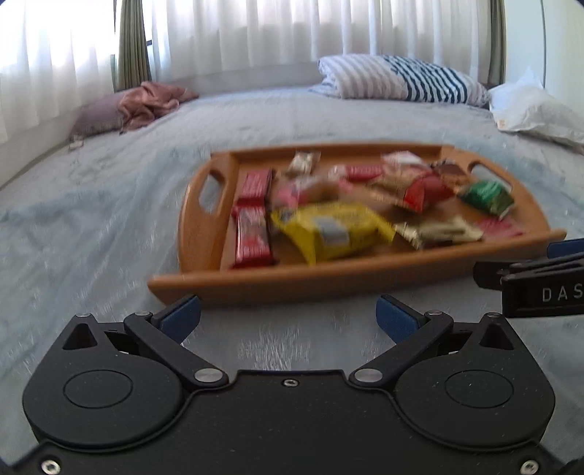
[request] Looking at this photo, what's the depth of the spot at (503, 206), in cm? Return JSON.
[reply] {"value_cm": 21.4}
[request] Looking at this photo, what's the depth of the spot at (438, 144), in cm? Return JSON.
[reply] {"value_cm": 37.3}
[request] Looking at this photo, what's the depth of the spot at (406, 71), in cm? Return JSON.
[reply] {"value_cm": 102.8}
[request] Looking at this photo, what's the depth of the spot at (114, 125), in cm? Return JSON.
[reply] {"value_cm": 82.8}
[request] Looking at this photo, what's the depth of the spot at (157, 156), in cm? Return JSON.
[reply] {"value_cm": 36.8}
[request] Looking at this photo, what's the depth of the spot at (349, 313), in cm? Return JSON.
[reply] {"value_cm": 16.2}
